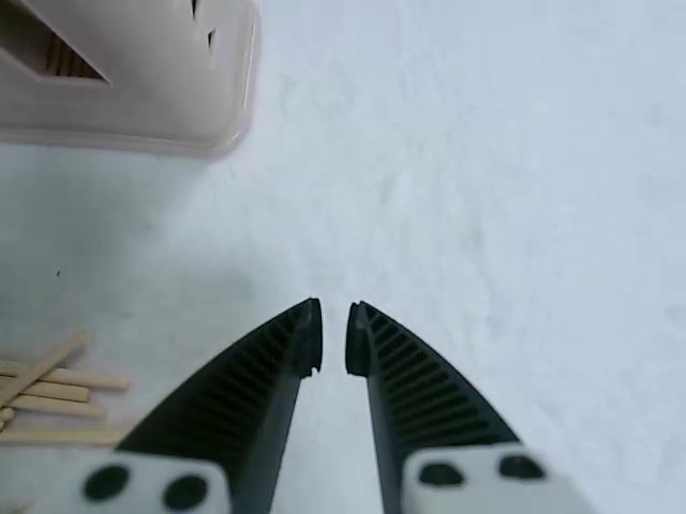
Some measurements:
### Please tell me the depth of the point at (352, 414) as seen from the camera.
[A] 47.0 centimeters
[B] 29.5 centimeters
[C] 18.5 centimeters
C

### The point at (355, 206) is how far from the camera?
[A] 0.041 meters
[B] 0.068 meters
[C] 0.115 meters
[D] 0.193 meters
D

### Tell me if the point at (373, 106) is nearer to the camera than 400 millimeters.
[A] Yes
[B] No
A

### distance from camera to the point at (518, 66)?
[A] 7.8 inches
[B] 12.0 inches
A

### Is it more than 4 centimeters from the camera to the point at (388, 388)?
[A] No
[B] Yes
B

